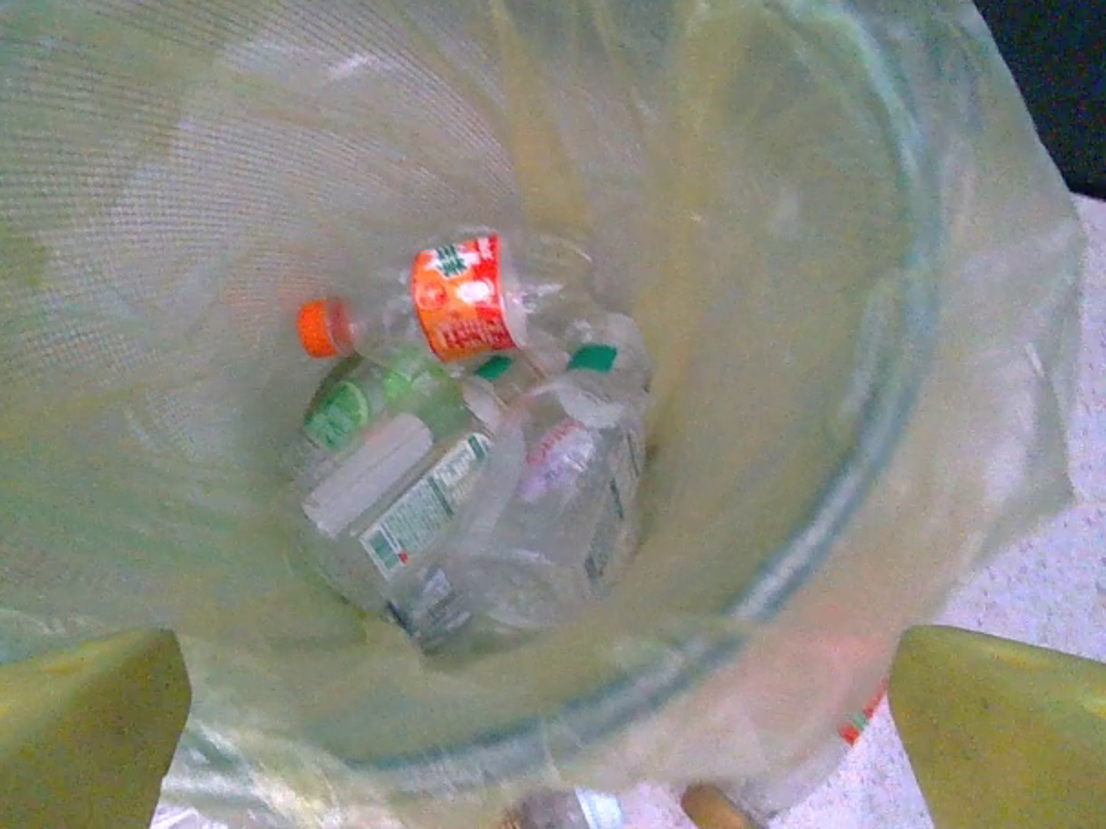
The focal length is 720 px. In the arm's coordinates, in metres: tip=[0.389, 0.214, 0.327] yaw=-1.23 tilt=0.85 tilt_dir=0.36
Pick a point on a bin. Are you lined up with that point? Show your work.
Bin: pixel (886, 412)
Where the gripper would land if lowered straight down: (543, 672)
Offset right in the picture: about 0.066 m
Offset up in the picture: about 0.045 m
Picture right, in the arm's axes = (cos(yaw), sin(yaw)) = (cos(-1.23), sin(-1.23)) = (0.334, -0.942)
Picture up, in the arm's axes = (-sin(yaw), cos(yaw)) = (0.942, 0.334)
Move = offset right * picture right + offset up * picture up = 0.066 * (0.334, -0.942) + 0.045 * (0.942, 0.334) = (0.064, -0.047) m
New position = tip + move = (0.389, 0.214) + (0.064, -0.047) = (0.453, 0.167) m
Length of the move = sqrt(0.064^2 + (-0.047)^2) = 0.079 m
Lined up (within 0.02 m)? 0.079 >= 0.02, so no
